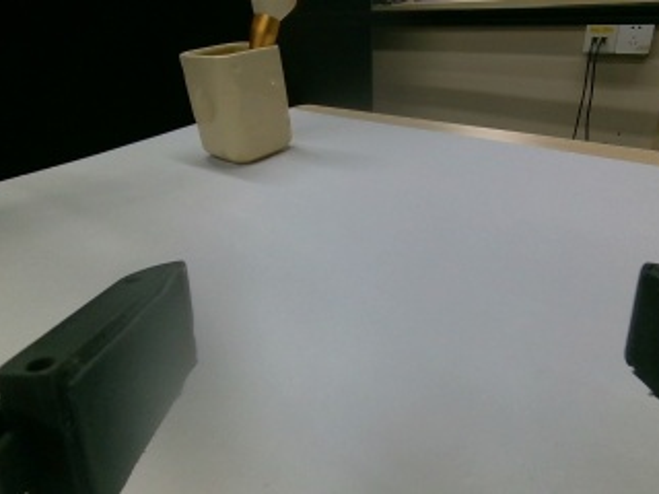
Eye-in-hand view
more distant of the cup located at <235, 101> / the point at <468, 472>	the cup located at <235, 101>
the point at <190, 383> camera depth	22 centimeters
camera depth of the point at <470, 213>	33 centimeters
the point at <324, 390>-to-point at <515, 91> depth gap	127 centimeters
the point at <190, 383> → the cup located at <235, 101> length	30 centimeters
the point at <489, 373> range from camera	20 centimeters
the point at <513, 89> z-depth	147 centimeters
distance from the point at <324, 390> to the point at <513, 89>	154 centimeters
